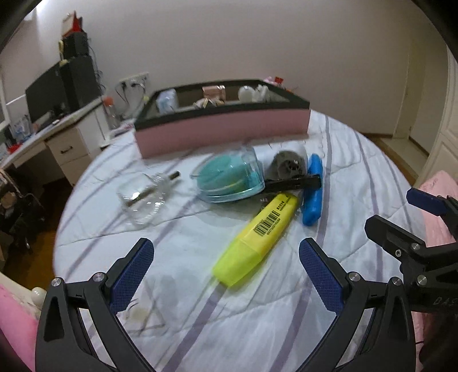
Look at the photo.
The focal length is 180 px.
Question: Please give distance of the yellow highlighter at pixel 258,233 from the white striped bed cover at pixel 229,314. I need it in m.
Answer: about 0.062 m

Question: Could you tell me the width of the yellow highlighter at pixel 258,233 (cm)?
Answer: about 2.6 cm

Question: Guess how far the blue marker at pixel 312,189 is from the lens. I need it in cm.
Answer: about 15.0 cm

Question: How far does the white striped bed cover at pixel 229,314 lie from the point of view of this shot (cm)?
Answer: about 9.4 cm

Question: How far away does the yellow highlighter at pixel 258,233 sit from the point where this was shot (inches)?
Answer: about 4.9 in

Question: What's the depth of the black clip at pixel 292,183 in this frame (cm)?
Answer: about 15.5 cm

